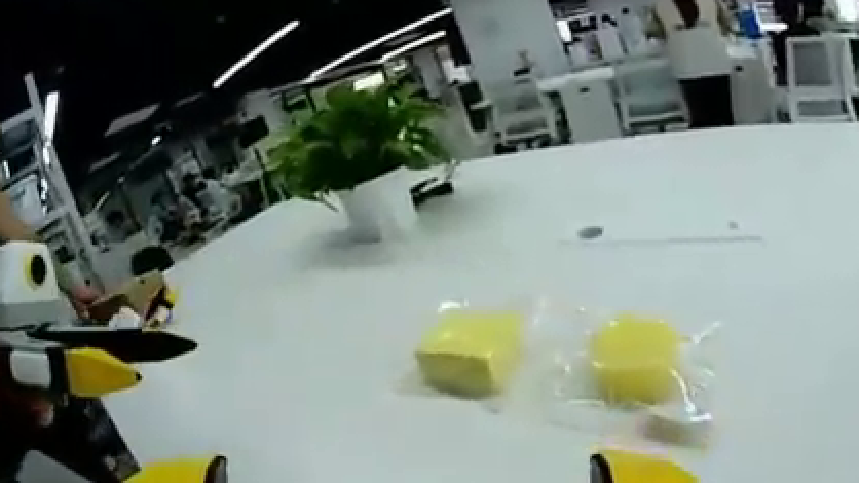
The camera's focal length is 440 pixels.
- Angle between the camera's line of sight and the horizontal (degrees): 20
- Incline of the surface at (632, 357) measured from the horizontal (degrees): 7
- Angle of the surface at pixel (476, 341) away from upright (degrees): 89
